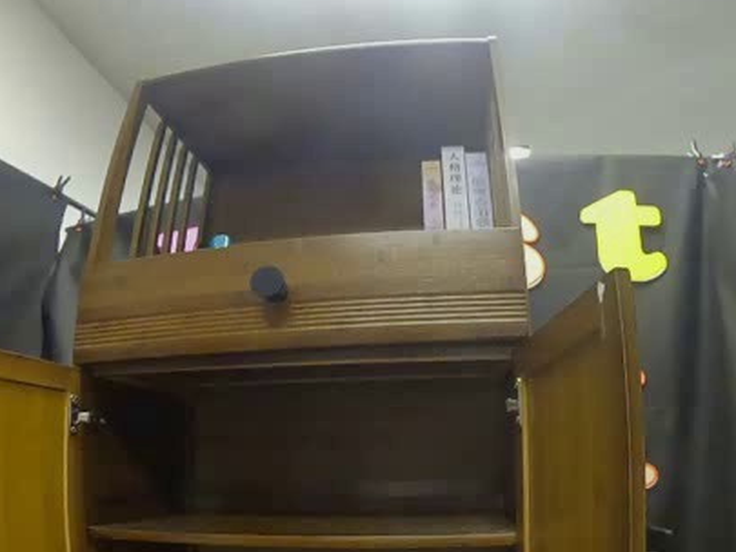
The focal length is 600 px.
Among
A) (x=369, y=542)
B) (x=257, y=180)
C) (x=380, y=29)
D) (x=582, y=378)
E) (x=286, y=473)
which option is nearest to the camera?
(x=582, y=378)

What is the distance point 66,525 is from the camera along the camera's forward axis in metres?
0.564

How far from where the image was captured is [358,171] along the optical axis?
3.800ft

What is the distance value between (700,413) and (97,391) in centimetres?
118.1

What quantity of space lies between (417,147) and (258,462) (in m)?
0.730

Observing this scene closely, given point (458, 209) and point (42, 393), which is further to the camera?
point (458, 209)

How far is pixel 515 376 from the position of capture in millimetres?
614

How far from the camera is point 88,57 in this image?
2.463m

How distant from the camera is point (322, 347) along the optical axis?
63.4 centimetres

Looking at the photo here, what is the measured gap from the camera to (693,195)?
4.580 ft

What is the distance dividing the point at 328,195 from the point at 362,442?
54.9 cm

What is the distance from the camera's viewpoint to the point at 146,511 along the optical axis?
2.476ft

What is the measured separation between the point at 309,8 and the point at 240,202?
5.068ft

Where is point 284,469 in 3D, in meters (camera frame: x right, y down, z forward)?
(-0.146, 0.362, 0.922)

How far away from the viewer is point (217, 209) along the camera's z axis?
1.200 meters

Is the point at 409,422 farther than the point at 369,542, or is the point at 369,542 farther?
the point at 409,422

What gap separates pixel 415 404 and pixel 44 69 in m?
2.333

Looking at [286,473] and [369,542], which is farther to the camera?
[286,473]

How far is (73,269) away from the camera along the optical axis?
1.596 meters

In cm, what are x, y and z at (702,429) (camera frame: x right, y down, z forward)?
(73.6, 34.3, 108.5)

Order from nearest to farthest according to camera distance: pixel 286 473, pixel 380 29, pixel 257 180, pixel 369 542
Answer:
pixel 369 542 < pixel 286 473 < pixel 257 180 < pixel 380 29

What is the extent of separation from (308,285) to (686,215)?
3.771 feet

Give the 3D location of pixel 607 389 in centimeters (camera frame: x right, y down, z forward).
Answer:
(15.7, 7.9, 35.1)
